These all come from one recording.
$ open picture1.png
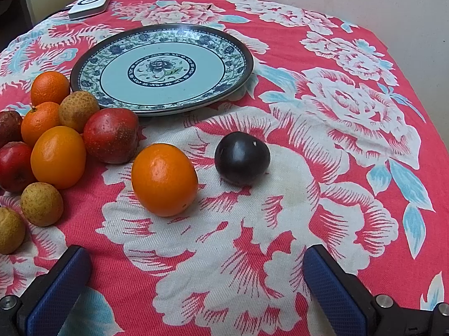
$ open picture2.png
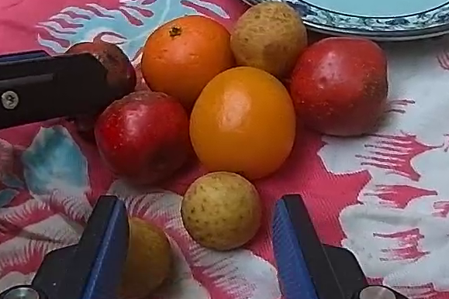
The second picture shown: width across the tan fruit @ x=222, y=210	0.022 m
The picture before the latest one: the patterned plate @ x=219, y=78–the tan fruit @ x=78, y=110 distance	0.108 m
